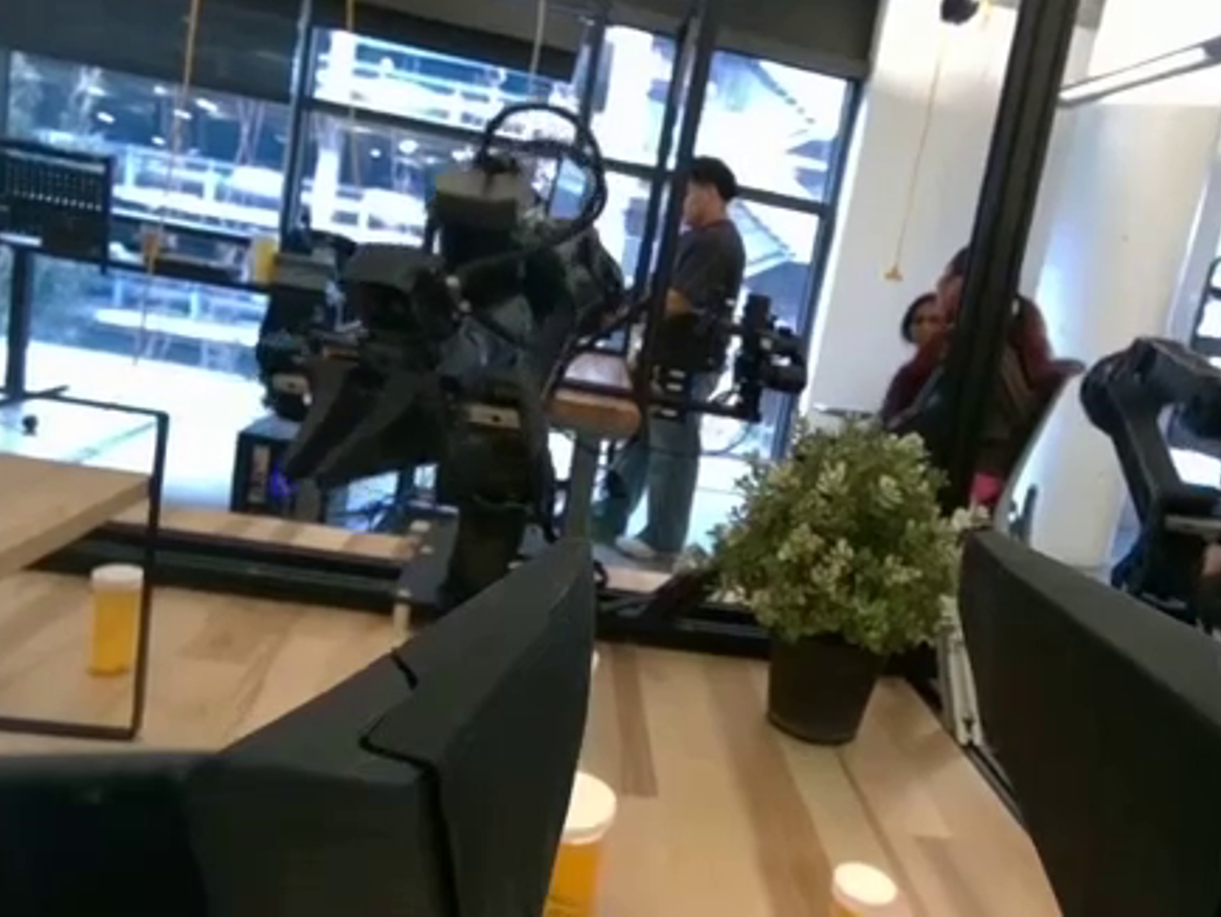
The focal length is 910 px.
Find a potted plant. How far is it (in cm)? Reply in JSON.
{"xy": [836, 549], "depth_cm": 55.8}
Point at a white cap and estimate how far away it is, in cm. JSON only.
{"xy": [592, 831], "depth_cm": 37.9}
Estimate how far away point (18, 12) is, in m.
3.517
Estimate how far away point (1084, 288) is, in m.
4.100
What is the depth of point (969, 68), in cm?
410.7
